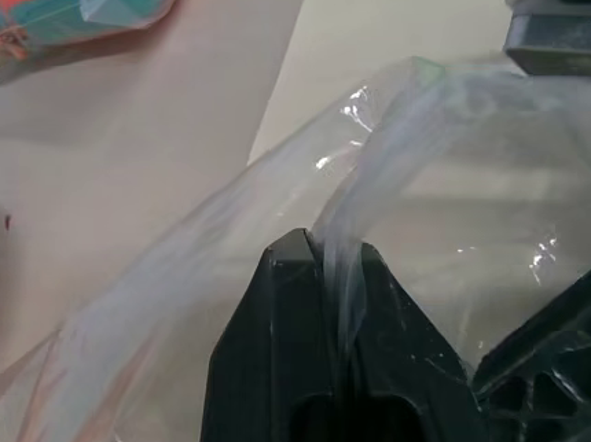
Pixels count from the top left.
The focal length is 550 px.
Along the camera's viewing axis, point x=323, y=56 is 303 millimetres out.
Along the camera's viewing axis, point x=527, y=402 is 92 millimetres out.
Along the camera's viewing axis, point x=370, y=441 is 65 millimetres out.
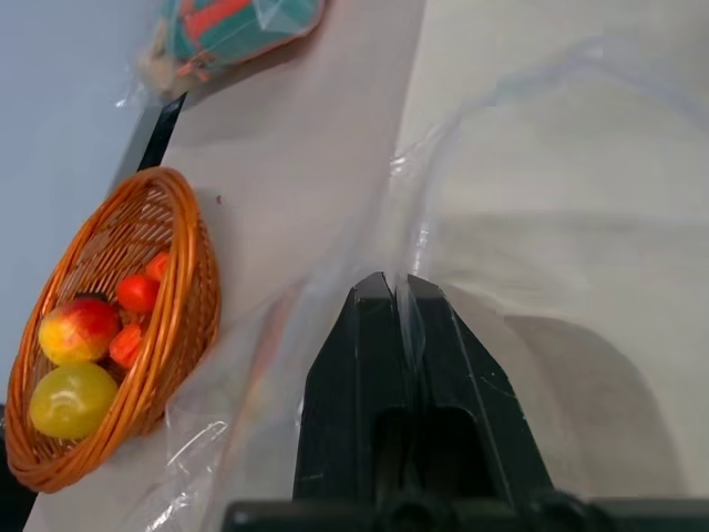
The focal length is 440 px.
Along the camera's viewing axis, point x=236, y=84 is 490 millimetres out.
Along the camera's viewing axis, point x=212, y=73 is 444 millimetres out.
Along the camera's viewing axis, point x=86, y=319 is 342 millimetres out.
